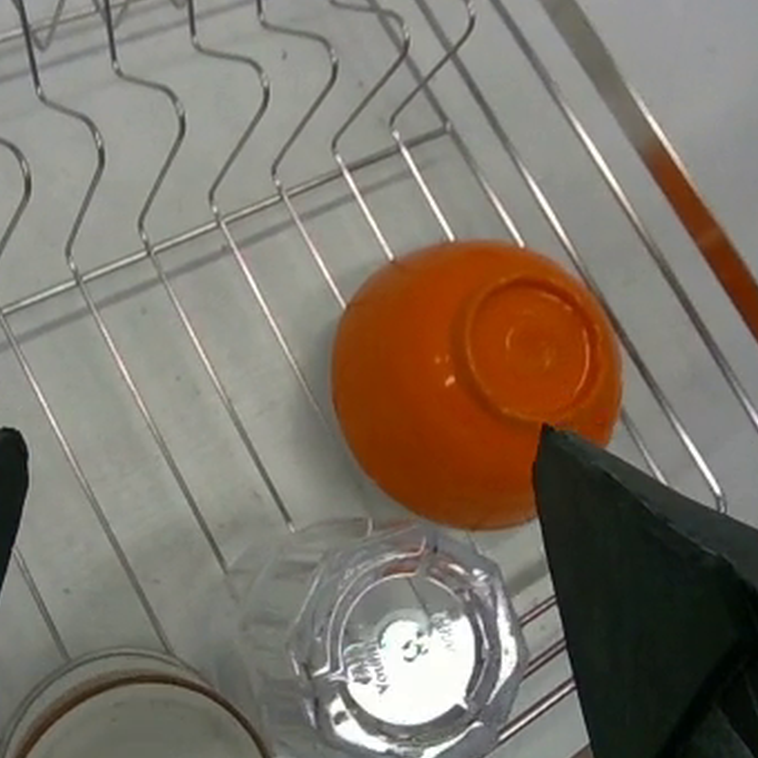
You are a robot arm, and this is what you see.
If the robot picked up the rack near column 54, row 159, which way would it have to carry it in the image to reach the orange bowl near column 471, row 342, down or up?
down

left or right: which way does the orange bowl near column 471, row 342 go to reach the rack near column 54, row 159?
left

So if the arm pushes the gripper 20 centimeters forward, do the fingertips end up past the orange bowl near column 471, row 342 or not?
yes

